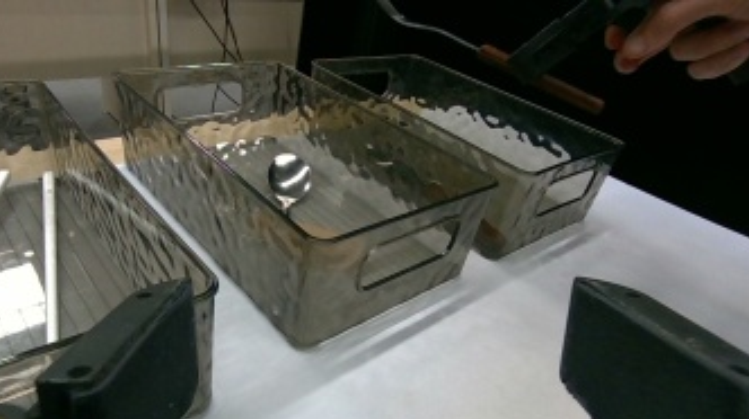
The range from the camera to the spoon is 16 inches.
